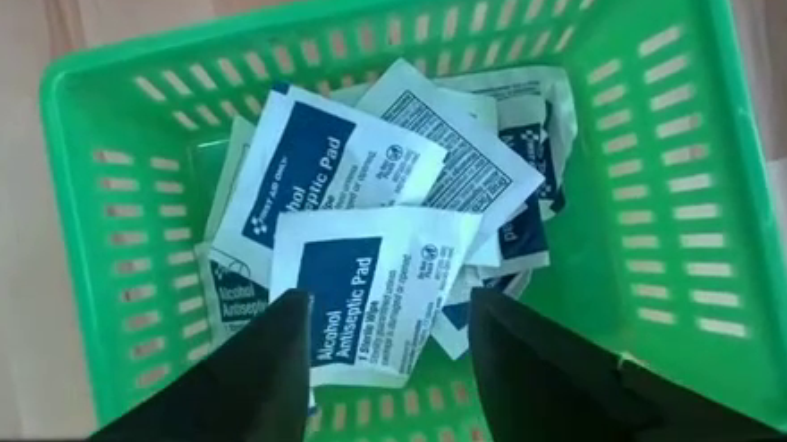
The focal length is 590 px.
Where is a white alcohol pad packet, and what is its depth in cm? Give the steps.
Location: (372, 260)
Endpoints: (372, 385), (376, 209)
Size in pixels = sqrt((376 - 372)^2 + (385 - 209)^2) = 176 px
Actual size ≈ 4.4 cm
Distance from the camera = focal length * actual size / size in pixels = 590 * 4.4 / 176 = 14.8 cm
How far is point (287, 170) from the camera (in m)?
0.145
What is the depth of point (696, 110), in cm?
13.3
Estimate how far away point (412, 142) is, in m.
0.134
